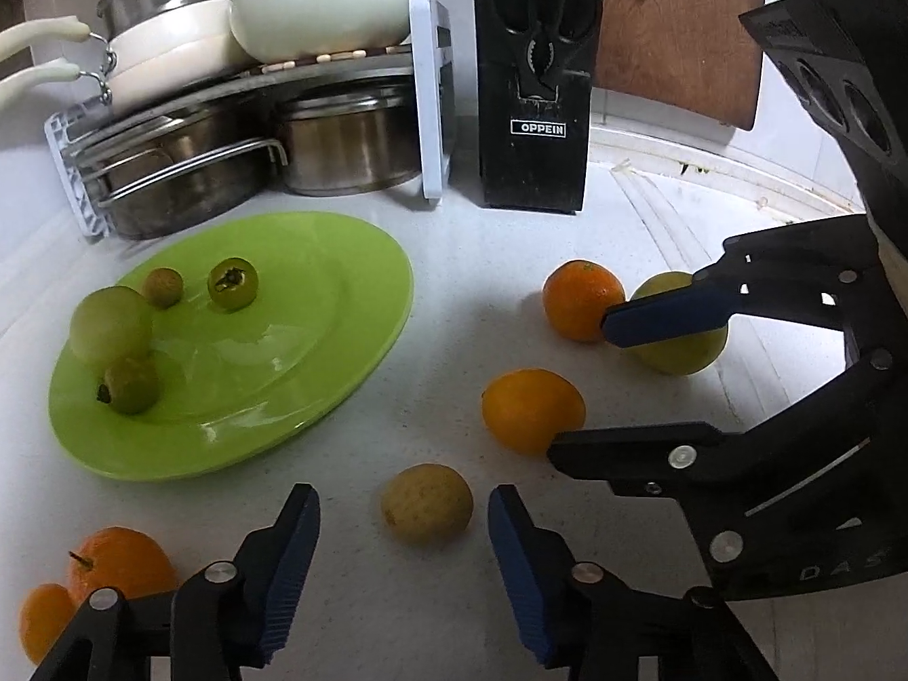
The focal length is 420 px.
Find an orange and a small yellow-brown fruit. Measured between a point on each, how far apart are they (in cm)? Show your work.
Orange: pixel (531, 410), depth ≈ 13.7 cm
Small yellow-brown fruit: pixel (426, 504), depth ≈ 12.2 cm
Gap in the image plane ≈ 4.5 cm
Depth gap = 13.7 - 12.2 = 1.5 cm
Distance = sqrt(gap in the image plane^2 + depth gap^2) = sqrt(4.5^2 + 1.5^2) = 4.7 cm
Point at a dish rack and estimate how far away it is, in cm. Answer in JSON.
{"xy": [428, 96], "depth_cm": 22.6}
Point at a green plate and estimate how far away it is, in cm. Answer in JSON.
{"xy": [340, 306], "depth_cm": 21.3}
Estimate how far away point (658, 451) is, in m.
0.091
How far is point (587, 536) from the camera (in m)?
0.129
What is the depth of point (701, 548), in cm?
6.5
